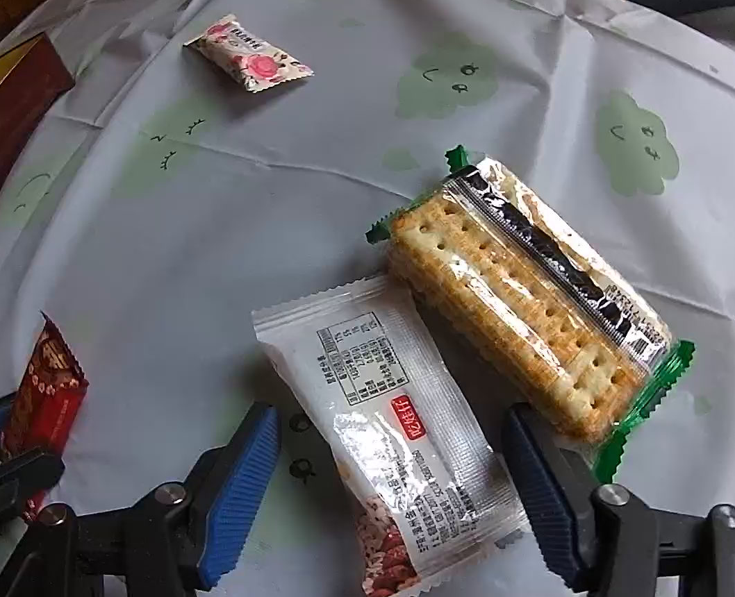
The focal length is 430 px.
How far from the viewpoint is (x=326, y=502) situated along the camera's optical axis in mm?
112

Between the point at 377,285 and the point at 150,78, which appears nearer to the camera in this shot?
the point at 377,285

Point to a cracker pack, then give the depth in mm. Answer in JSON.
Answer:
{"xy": [524, 309], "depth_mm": 111}

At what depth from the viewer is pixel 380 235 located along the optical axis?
0.130 meters

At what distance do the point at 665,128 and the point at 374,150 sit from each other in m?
0.140

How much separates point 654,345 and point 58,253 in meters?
0.232

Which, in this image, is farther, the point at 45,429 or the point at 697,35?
the point at 697,35

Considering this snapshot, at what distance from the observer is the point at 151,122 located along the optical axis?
181 millimetres

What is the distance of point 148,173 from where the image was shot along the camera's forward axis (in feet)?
0.551

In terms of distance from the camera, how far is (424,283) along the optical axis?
119mm

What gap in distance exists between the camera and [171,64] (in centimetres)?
19.5

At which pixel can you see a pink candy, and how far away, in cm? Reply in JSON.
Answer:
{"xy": [246, 52], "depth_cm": 17.6}

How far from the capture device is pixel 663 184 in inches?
5.64

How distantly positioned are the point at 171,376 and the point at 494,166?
0.126 m

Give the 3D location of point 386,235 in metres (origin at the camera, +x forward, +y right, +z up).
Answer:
(0.127, 0.006, 0.019)

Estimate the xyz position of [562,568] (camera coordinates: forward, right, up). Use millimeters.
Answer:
(62, 36, -51)

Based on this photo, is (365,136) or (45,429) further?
(365,136)

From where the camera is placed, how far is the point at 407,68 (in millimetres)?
178

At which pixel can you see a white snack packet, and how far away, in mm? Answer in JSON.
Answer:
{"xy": [392, 421], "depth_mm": 105}

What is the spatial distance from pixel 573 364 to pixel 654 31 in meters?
0.238
